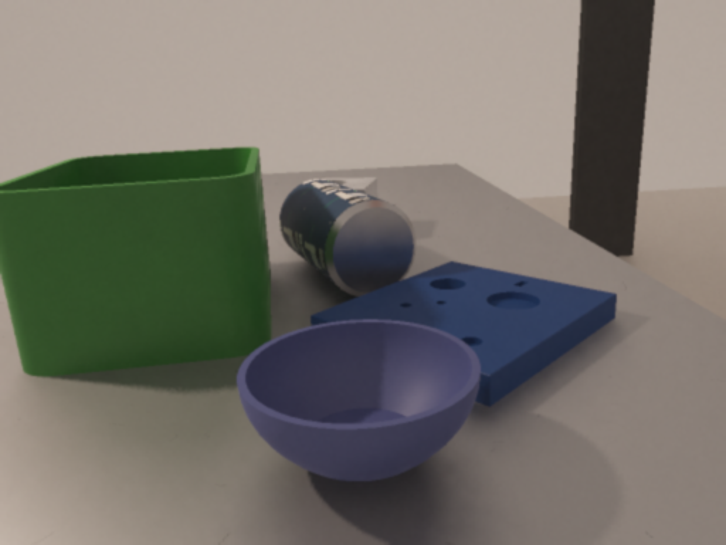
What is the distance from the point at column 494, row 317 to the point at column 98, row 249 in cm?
20.7 centimeters

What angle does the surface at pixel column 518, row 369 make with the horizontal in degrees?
90 deg

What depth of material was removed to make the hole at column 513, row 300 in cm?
0.4 centimeters

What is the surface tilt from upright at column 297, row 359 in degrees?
19 deg

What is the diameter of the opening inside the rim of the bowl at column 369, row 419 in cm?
8.4 centimeters

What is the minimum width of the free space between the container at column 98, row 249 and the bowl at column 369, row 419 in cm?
6.9 centimeters

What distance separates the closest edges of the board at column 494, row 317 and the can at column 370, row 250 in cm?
0.9 centimeters

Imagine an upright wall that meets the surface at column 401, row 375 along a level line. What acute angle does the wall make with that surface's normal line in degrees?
54 deg

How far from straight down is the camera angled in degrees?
73 deg

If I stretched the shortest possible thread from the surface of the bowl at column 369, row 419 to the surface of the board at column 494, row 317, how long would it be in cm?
2.0 centimeters

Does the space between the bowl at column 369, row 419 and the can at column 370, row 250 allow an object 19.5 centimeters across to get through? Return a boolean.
false

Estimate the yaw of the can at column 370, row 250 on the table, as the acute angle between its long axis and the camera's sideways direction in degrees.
68 deg

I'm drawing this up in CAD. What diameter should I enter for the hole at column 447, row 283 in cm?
2.3 centimeters

